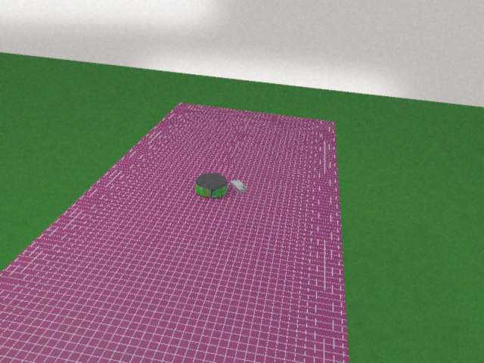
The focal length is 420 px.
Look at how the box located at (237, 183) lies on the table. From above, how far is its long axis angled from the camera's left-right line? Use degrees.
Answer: 62
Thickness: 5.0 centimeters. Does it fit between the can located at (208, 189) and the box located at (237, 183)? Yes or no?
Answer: No
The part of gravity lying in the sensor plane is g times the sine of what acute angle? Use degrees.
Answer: 62
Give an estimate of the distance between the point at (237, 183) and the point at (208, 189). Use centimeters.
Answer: 10.9
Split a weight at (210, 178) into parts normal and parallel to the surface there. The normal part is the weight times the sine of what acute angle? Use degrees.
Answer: 90
